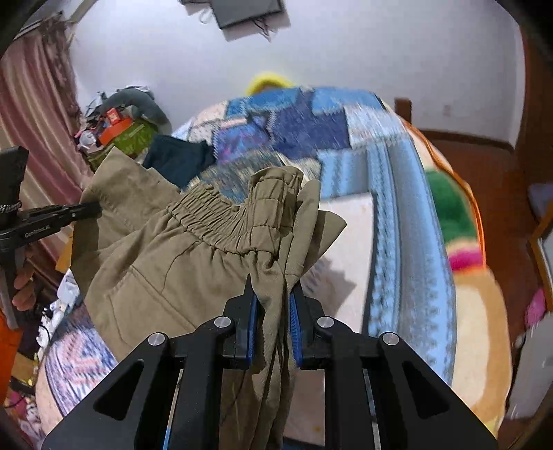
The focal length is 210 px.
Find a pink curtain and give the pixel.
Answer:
(37, 114)

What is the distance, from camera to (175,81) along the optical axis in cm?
116.9

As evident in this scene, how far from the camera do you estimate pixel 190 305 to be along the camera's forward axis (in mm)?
117

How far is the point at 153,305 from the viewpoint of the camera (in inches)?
4.65

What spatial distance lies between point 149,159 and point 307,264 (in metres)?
0.507

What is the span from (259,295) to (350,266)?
0.144 meters

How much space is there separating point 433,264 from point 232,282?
0.188 m

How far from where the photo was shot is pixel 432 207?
0.702ft

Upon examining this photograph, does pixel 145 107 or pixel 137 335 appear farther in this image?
pixel 145 107

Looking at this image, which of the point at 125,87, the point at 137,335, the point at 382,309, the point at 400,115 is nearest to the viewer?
the point at 137,335

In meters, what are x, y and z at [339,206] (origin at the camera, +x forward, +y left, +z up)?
(0.295, -0.100, 0.034)

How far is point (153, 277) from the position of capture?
131 millimetres

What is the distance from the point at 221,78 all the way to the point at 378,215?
4.674ft

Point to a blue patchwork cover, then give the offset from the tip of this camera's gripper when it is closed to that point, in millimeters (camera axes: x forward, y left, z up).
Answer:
(397,193), offset (124, -175, 86)

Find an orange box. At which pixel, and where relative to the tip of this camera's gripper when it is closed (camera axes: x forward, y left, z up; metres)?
(114,132), offset (0.967, 1.101, 0.724)

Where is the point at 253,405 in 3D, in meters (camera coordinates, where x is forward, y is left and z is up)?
(0.075, 0.008, -0.083)

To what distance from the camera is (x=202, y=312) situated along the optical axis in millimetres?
114

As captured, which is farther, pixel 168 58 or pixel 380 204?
pixel 168 58

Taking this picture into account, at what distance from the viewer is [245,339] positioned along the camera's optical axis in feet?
0.227

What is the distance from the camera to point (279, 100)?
1.895ft
